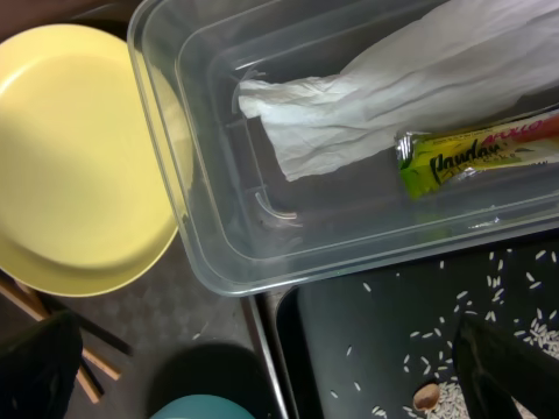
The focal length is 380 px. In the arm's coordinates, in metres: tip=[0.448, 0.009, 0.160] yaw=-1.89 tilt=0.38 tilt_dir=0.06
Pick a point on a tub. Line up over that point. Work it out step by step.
Tub: at (289, 227)
Where the gripper would land: (286, 278)
Offset right in the picture ≈ -0.007 m
Offset up in the picture ≈ 0.010 m
Picture right, in the arm's axes = (cos(yaw), sin(yaw)) = (cos(-1.89), sin(-1.89)) = (-0.314, -0.949)
Picture up, in the arm's axes = (-sin(yaw), cos(yaw)) = (0.949, -0.314)
Move = offset right * picture right + offset up * picture up = -0.007 * (-0.314, -0.949) + 0.010 * (0.949, -0.314) = (0.012, 0.004) m
New position = tip + move = (0.448, 0.009) + (0.012, 0.004) = (0.460, 0.013) m
Length of the move = sqrt(0.012^2 + 0.004^2) = 0.013 m
Already lined up (within 0.02 m)? 0.013 < 0.02, so yes
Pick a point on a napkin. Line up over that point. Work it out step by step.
Napkin: at (418, 80)
Where the gripper would land: (286, 278)
Offset right in the picture ≈ 0.069 m
Offset up in the picture ≈ 0.100 m
Picture right, in the arm's axes = (cos(yaw), sin(yaw)) = (cos(-1.89), sin(-1.89)) = (-0.314, -0.949)
Picture up, in the arm's axes = (-sin(yaw), cos(yaw)) = (0.949, -0.314)
Move = offset right * picture right + offset up * picture up = 0.069 * (-0.314, -0.949) + 0.100 * (0.949, -0.314) = (0.073, -0.097) m
New position = tip + move = (0.448, 0.009) + (0.073, -0.097) = (0.521, -0.088) m
Length of the move = sqrt(0.073^2 + (-0.097)^2) = 0.121 m
Already lined up (within 0.02 m)? 0.121 >= 0.02, so no
